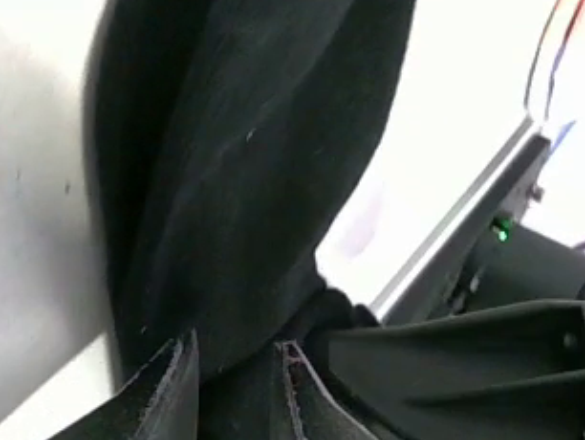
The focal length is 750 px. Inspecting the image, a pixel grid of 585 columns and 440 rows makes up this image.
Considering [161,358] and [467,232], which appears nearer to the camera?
[161,358]

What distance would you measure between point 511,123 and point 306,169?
10.72 inches

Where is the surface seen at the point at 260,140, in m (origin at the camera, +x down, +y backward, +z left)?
(-0.015, -0.142, 0.006)

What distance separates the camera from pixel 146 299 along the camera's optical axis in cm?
13.9

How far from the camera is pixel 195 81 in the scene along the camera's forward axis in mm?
121

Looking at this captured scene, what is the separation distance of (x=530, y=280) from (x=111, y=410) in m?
0.329

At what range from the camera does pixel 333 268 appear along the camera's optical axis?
10.10 inches

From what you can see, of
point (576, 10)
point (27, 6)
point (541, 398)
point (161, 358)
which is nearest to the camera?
point (27, 6)

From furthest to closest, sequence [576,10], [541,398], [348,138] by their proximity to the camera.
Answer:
[576,10] > [541,398] > [348,138]

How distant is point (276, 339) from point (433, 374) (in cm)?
4.4

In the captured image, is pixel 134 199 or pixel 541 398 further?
pixel 541 398

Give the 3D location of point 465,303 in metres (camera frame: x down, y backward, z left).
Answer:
(0.046, -0.409, -0.094)

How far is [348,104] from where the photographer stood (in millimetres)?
158

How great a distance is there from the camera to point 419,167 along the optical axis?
295mm

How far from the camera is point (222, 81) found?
0.122 meters

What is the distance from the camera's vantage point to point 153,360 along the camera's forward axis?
124mm

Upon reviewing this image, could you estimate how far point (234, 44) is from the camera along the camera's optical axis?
120 mm

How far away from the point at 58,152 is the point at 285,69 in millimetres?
42

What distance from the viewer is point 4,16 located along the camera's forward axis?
10.0 cm

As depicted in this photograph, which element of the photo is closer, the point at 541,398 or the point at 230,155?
the point at 230,155

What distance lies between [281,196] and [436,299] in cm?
23.8

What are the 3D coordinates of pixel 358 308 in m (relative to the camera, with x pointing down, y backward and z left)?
(0.028, -0.233, -0.020)
